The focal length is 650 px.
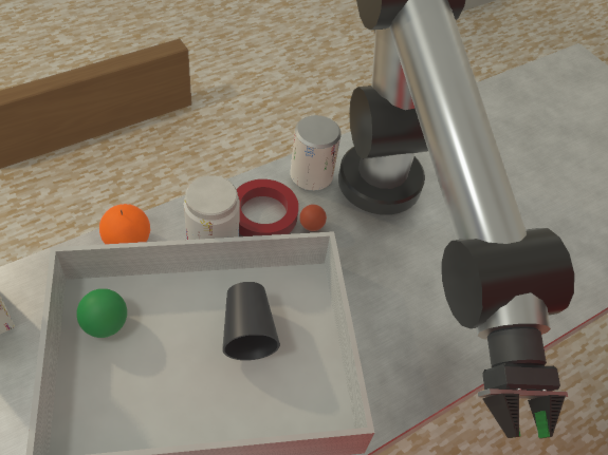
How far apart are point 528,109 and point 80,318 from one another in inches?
35.89

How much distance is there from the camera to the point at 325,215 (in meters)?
1.030

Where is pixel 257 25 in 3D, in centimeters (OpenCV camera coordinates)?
(-19.4, -84.0, 270.9)

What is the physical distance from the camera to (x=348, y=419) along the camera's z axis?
863mm

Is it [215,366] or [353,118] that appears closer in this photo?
[215,366]

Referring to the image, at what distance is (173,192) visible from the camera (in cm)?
213.2

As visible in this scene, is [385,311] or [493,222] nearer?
[493,222]

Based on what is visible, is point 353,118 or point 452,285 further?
point 353,118

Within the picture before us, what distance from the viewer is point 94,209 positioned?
2.062 metres

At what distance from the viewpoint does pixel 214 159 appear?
223.5 cm

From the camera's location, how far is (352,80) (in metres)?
2.550

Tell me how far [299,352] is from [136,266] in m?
0.268

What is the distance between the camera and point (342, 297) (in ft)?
2.927

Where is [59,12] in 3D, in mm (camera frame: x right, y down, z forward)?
(-1000, -883, 2650)

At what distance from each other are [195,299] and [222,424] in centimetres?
19.3

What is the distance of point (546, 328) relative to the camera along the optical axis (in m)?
0.776

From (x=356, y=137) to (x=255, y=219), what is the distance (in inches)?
8.18
